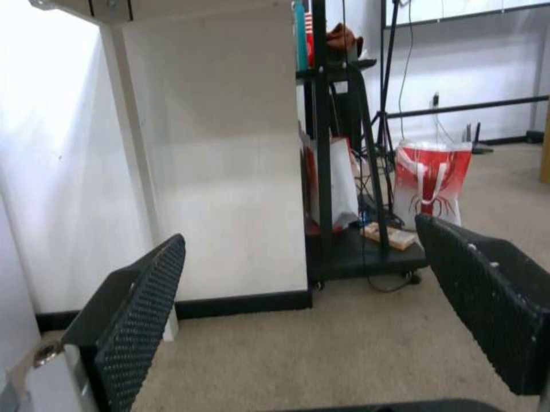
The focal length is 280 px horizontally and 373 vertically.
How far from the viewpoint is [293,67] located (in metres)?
0.760

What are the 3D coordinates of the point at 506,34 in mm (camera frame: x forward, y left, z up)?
(2632, -2168, 1269)

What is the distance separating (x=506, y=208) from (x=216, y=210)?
4.938 ft

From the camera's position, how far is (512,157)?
2.381 meters

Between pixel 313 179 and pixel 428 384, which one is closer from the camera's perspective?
pixel 428 384

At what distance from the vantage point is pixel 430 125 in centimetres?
281.6

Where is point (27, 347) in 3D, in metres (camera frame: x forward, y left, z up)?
(0.885, 0.812, -0.329)

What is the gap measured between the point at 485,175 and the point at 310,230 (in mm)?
1618

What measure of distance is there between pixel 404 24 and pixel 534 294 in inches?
108.10

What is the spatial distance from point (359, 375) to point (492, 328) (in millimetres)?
667

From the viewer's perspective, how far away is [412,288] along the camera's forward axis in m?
0.949

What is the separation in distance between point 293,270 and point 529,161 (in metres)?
2.397

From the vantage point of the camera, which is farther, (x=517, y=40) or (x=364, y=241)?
(x=517, y=40)

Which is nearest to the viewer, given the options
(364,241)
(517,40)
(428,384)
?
(428,384)

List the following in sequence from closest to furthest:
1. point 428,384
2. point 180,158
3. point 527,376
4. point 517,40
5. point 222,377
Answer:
point 527,376 < point 428,384 < point 222,377 < point 180,158 < point 517,40

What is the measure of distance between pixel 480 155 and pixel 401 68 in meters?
0.951

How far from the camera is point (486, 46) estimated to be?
104.98 inches

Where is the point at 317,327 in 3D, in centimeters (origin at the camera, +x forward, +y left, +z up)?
(83.4, -11.7, -26.0)

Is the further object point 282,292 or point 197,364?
point 282,292

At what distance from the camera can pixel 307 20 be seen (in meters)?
0.966

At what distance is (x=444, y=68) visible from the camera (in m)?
2.719

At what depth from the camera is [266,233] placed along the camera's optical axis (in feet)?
2.841

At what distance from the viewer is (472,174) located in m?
2.029
